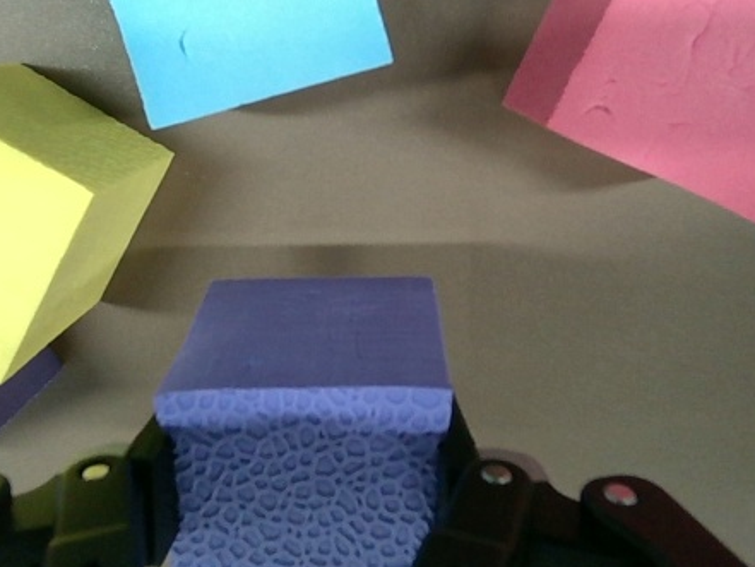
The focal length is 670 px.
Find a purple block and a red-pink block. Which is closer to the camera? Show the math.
Purple block: at (305, 393), depth ~ 12.9 cm
Red-pink block: at (701, 45), depth ~ 15.1 cm
Depths: 12.9 < 15.1
Answer: purple block
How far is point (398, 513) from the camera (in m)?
0.134
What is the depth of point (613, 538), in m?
0.099
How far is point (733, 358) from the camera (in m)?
0.228
